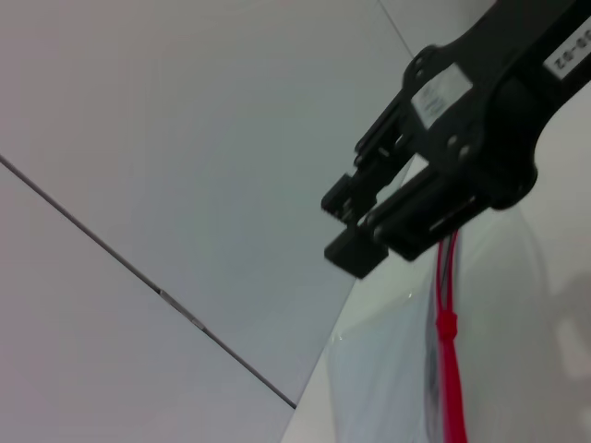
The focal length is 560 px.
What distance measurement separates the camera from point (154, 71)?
410 millimetres

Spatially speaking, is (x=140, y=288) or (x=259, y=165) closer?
(x=140, y=288)

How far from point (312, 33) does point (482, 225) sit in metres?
0.23

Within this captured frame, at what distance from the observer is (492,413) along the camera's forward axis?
1.166 feet

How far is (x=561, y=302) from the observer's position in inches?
14.91

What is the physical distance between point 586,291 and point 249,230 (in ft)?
0.81

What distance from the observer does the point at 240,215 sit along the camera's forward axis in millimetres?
455

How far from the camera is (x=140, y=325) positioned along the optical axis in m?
0.39

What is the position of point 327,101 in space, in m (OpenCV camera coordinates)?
(0.036, -0.117, 0.537)

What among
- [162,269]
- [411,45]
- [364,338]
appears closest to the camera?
[162,269]

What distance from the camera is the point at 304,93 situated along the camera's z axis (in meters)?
0.52

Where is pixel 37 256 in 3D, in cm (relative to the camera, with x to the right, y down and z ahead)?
(-15.3, 2.0, 34.6)

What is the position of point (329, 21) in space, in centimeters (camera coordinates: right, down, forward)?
(3.9, -19.7, 54.9)

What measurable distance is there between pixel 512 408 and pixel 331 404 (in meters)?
0.14

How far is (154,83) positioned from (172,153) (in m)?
0.05

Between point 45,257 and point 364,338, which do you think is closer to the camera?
point 45,257

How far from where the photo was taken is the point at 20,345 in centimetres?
33.6

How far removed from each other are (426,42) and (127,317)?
48.1cm

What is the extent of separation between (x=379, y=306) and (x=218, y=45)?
0.26 metres

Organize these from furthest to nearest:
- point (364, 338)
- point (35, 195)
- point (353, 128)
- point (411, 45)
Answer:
point (411, 45)
point (353, 128)
point (364, 338)
point (35, 195)

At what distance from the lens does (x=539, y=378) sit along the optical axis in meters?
0.35

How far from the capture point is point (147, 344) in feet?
1.29
